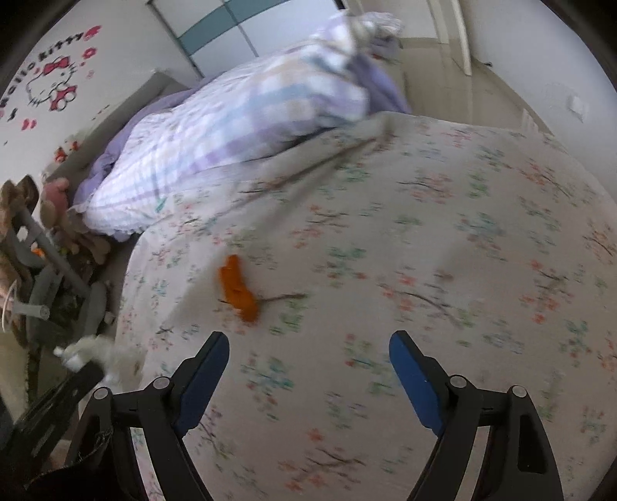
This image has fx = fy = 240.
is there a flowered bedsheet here Yes
